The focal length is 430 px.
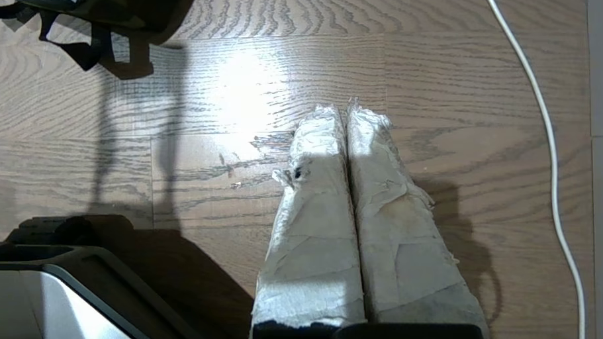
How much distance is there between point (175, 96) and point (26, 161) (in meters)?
0.231

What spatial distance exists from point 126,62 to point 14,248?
11.89 inches

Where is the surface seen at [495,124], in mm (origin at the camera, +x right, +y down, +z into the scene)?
(260, -61, 568)

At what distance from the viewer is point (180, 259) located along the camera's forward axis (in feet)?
1.975

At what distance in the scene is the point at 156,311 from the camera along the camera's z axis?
15.82 inches

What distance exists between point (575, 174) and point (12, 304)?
64.3cm

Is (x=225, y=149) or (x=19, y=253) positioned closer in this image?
(x=19, y=253)

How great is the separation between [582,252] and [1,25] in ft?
2.841

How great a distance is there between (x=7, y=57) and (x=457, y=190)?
2.145ft

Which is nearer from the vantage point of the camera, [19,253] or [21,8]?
[19,253]

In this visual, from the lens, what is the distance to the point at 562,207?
22.52 inches

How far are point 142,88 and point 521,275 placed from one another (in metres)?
0.578

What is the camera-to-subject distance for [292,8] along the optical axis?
0.574 m

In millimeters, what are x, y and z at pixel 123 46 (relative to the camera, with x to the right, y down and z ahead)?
(-248, -172, 589)

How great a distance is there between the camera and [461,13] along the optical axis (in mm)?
562

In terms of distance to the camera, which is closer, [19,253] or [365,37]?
[19,253]

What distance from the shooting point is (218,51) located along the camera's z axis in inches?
22.94

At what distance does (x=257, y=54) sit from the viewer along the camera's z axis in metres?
0.580

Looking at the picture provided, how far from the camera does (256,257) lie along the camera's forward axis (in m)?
0.598

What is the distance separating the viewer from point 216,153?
0.591 metres

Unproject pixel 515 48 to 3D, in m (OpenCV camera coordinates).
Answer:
(0.286, -0.161, 0.559)
